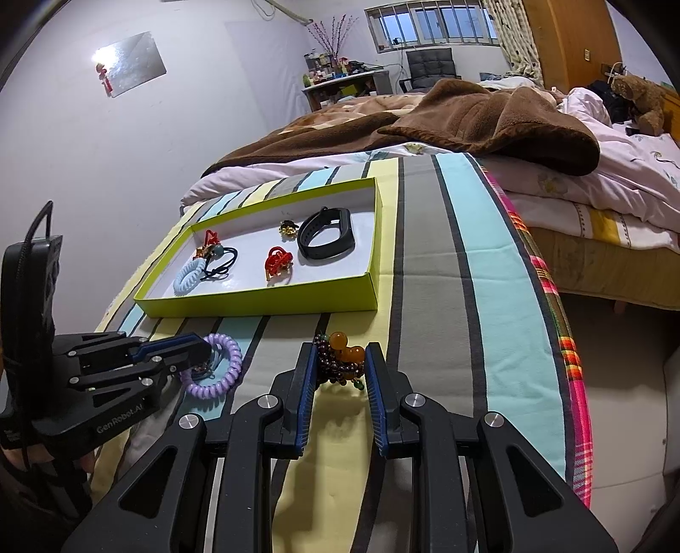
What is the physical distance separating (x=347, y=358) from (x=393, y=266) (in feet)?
0.35

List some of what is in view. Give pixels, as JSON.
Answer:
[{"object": "bead bracelet", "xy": [341, 357]}]

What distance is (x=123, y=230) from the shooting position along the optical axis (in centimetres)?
98.0

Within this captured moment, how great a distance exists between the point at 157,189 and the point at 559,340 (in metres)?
1.60

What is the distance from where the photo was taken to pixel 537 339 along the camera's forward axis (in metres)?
0.12

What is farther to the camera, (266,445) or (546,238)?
(546,238)

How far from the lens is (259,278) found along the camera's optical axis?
24.4cm

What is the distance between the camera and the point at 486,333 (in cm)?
13.9

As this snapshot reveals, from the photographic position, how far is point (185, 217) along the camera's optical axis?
48.9 cm

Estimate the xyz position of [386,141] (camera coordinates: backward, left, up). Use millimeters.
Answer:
(-553, -115, 345)

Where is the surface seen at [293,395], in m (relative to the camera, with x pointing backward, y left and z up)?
(-0.082, 0.015, -0.037)

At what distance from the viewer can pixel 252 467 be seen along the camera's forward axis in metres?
0.05

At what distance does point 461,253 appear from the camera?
191 millimetres

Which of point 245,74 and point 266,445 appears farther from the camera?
point 245,74

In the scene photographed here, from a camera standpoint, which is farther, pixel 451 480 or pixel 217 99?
pixel 217 99

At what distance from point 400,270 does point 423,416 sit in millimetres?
144

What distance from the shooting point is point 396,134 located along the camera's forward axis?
0.55m

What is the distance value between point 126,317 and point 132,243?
3.636 ft
